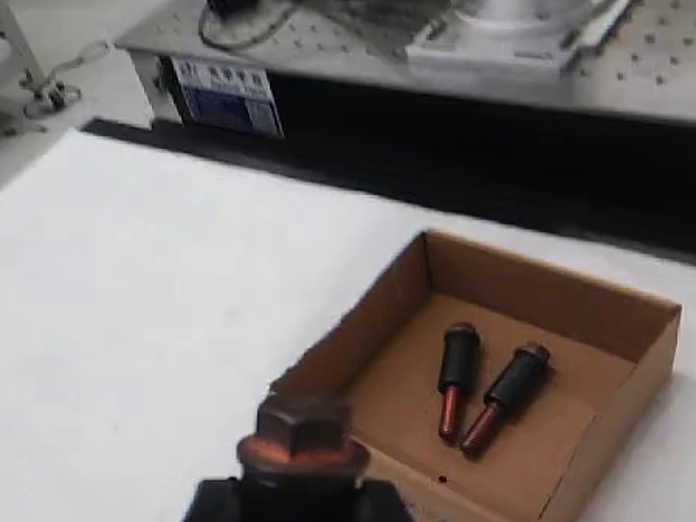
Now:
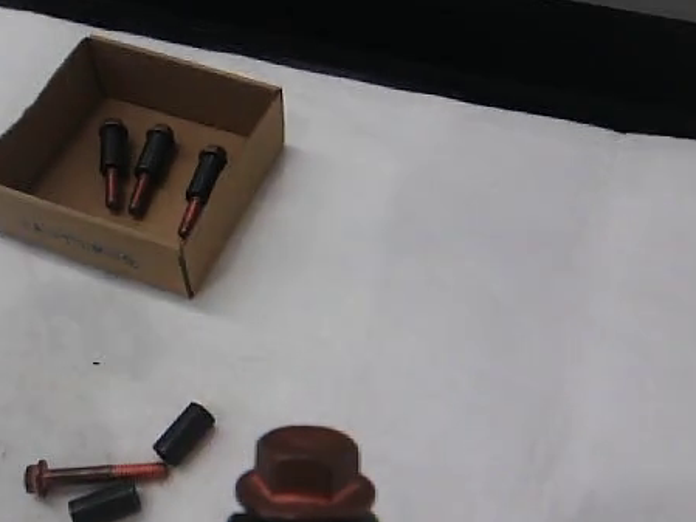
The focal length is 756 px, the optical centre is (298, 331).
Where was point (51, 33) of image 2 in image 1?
[379, 218]
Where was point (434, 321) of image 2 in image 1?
out of view
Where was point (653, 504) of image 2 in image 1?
out of view
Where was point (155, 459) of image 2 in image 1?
out of view
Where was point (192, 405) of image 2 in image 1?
out of view
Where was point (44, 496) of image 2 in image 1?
out of view
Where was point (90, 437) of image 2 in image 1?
out of view
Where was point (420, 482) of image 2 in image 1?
out of view
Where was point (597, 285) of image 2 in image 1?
out of view
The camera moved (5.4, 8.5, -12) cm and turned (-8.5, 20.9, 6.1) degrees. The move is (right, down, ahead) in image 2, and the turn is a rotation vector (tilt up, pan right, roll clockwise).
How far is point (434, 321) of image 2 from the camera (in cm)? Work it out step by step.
Same point in image 1: out of view, so can't triangulate
Estimated depth ≈ 46.6 cm
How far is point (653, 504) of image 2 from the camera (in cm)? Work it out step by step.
Same point in image 1: out of view, so can't triangulate
Estimated depth ≈ 40.5 cm
